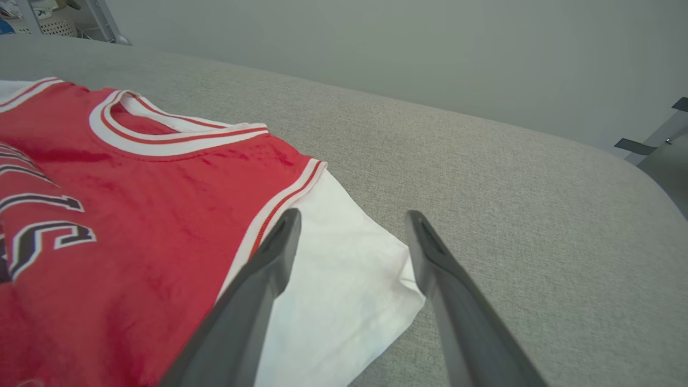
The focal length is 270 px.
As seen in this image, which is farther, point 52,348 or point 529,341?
point 529,341

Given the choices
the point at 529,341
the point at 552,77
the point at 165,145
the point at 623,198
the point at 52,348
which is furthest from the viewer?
the point at 552,77

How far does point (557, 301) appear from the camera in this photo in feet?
0.568

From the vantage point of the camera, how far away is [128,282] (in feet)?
0.446

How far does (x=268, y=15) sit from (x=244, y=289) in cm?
57.0

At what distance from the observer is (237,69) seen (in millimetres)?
346

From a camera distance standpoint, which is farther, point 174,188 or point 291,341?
point 174,188

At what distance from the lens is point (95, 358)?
10.9 centimetres

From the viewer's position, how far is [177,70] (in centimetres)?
32.1

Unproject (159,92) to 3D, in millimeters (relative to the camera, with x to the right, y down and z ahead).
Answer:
(-199, -109, 281)

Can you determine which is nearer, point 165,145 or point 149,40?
point 165,145

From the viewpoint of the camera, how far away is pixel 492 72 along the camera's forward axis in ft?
1.448

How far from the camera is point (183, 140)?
21.7 centimetres

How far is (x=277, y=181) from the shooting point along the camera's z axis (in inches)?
8.02

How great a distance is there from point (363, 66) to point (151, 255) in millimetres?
475

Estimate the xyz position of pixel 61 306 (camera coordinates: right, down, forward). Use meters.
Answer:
(-0.127, 0.051, 0.113)

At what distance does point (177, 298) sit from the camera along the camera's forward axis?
5.57 inches

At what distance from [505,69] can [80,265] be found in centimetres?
55.9

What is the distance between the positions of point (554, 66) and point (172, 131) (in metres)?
0.536

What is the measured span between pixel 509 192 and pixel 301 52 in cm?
46.5

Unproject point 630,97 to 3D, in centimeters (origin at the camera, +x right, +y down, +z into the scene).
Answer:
(46.1, -15.2, 39.9)

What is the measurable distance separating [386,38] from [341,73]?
0.113m

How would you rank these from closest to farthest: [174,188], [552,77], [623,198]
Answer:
[174,188] → [623,198] → [552,77]
